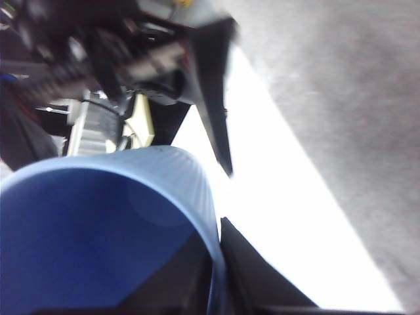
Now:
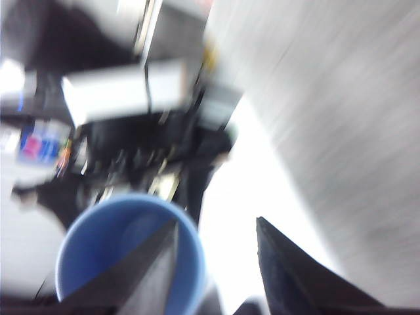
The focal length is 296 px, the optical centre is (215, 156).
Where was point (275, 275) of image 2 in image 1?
on the gripper
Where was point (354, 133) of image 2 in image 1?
[391, 76]
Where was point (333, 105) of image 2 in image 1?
[363, 40]
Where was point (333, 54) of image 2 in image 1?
out of view
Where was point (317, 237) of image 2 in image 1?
[330, 202]
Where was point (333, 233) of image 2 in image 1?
[353, 200]
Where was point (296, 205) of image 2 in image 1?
[304, 164]
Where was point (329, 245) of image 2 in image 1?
[346, 212]
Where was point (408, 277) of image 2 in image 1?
out of view
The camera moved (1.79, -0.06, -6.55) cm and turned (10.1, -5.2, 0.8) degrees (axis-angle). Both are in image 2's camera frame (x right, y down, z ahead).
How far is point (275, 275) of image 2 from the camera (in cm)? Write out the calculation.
In image 1: it moves with the camera, so can't triangulate
Estimated depth ≈ 9.4 cm
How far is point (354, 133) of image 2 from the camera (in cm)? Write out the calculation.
In image 1: (391, 76)
Lens distortion: small
Without the rotation = (391, 76) rotated by (-10.1, 5.2, -0.8) degrees = (422, 124)
Parallax in x = 422 - 354 = 68 px
Pixels from centre = 422 - 215 = 207 px
Depth = (focal length × move right - pixels from centre × move ahead) / parallax = (296 × 1.79 - 207 × (-6.55)) / 68 = (529.84 - (-1355.85)) / 68 = 1885.69 / 68 = 27.7 cm
